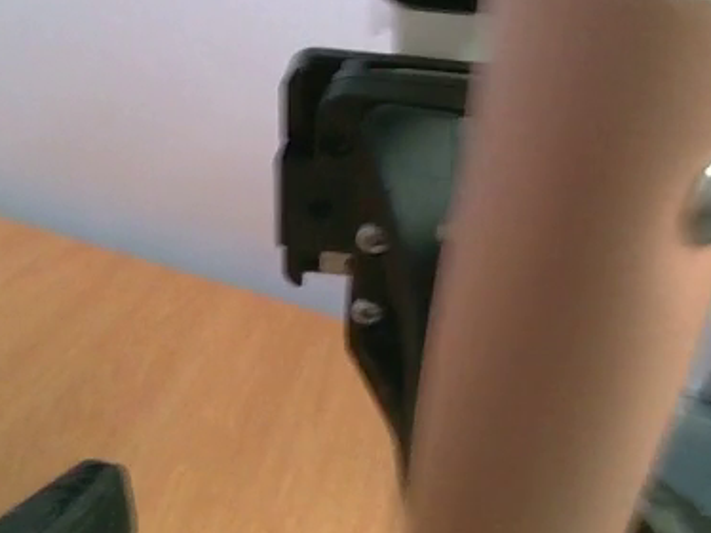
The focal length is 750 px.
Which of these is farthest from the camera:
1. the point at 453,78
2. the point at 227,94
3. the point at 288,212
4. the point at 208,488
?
the point at 227,94

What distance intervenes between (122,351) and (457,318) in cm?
69.8

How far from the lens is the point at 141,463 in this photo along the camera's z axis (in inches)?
24.07

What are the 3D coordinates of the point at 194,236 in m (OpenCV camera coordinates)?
(-0.192, -0.036, 0.888)

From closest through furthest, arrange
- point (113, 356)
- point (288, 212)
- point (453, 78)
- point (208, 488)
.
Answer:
point (453, 78)
point (288, 212)
point (208, 488)
point (113, 356)

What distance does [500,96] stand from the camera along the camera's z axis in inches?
2.45

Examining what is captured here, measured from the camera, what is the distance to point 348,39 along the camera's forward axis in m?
0.752

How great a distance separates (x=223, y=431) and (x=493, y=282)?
62.7 centimetres

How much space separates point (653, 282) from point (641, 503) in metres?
0.030

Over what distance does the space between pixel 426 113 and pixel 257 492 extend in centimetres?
51.6

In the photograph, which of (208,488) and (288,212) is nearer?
(288,212)

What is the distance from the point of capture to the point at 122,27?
0.793 metres

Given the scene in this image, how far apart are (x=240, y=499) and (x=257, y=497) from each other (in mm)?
14

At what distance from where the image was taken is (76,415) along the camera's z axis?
0.640m

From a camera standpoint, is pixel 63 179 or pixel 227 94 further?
pixel 63 179

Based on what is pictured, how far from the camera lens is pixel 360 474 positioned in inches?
25.82

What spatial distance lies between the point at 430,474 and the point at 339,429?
0.633 meters

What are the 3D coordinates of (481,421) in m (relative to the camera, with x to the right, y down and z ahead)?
(0.012, 0.014, 0.070)

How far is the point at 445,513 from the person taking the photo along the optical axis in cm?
7.7

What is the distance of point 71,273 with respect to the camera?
818mm

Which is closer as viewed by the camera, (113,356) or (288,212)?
(288,212)

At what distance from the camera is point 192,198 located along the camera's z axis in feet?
2.847

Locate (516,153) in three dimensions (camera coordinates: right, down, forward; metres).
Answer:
(0.013, -0.009, 0.062)
